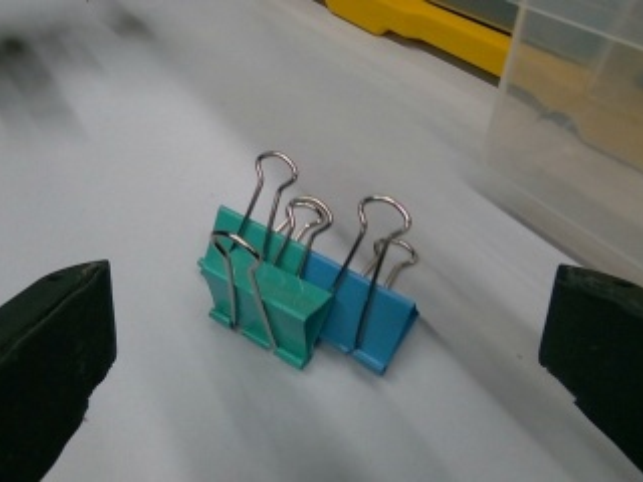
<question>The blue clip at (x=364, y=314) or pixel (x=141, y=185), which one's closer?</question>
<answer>blue clip at (x=364, y=314)</answer>
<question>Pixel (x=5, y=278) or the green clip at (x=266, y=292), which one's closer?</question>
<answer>green clip at (x=266, y=292)</answer>
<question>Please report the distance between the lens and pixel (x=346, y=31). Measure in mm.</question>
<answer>292</answer>
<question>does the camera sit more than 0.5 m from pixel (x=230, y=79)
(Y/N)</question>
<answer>N</answer>
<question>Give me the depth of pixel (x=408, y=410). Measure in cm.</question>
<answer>14.3</answer>
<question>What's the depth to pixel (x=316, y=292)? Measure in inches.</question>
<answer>5.8</answer>
